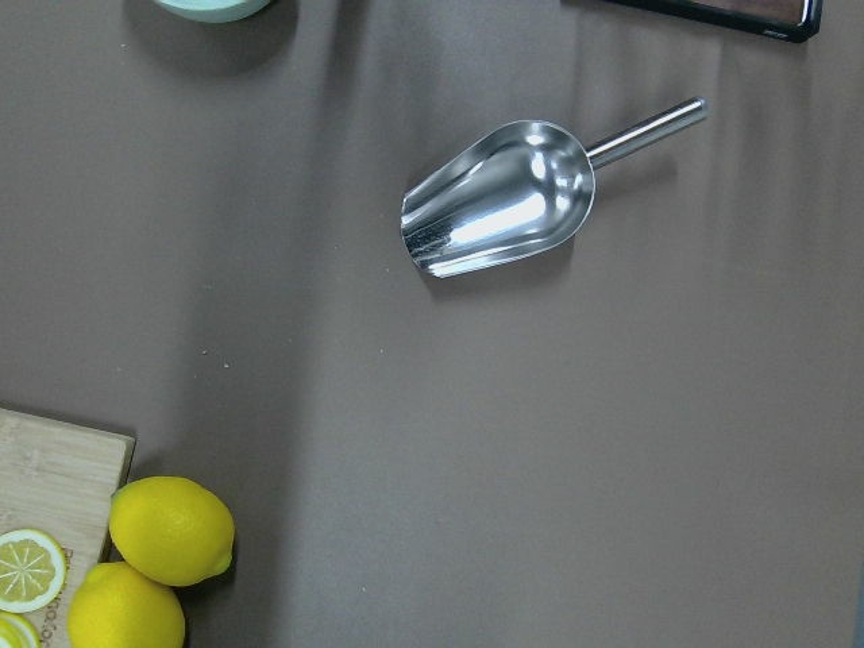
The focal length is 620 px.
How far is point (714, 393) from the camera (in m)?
0.50
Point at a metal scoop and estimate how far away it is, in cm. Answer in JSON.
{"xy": [515, 195], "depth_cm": 47.7}
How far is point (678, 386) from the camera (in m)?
0.50
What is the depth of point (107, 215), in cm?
47.9
